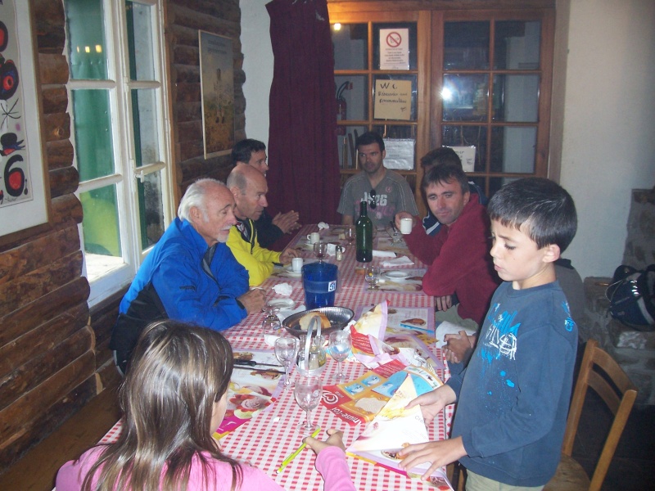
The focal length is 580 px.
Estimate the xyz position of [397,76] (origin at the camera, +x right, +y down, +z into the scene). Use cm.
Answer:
(59, -143, 488)

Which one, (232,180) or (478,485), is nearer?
(478,485)

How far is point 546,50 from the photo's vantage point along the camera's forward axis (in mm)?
4680

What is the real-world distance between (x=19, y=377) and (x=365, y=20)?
3836 mm

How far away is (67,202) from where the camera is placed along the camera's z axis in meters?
2.65

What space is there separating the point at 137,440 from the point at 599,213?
4.28 meters

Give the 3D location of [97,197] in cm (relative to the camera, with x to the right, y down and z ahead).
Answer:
(-122, -26, 307)

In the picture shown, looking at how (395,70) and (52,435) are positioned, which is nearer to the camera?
(52,435)

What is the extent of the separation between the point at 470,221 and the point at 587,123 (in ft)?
7.97

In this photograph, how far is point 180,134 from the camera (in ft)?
12.5

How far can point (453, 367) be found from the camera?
259 centimetres

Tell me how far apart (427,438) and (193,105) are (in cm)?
312

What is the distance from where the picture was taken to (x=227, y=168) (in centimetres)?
463

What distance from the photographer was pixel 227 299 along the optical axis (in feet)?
7.94

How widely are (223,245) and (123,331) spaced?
619 mm

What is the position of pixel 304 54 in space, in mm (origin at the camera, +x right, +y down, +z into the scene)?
(-197, -1616, 4867)

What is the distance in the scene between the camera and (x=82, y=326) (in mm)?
2754

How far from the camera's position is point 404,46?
15.8 feet

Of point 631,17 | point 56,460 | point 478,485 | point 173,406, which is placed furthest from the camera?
point 631,17

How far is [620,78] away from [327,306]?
3.30m

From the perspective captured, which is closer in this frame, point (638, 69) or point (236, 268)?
point (236, 268)

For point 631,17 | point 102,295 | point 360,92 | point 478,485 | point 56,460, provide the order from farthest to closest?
1. point 360,92
2. point 631,17
3. point 102,295
4. point 56,460
5. point 478,485

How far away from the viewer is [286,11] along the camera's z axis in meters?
4.83
